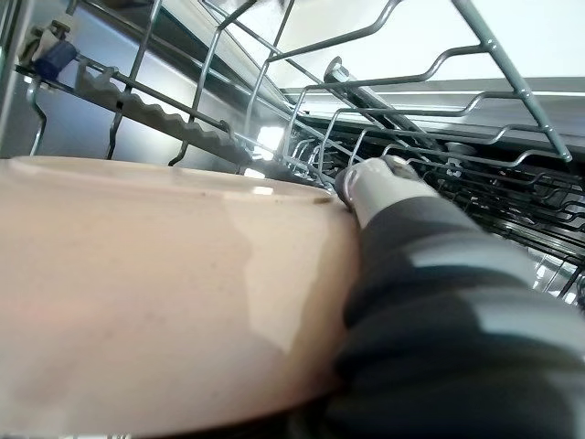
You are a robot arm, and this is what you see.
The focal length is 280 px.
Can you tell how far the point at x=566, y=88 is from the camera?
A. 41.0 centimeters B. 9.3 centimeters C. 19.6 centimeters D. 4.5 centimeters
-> C. 19.6 centimeters
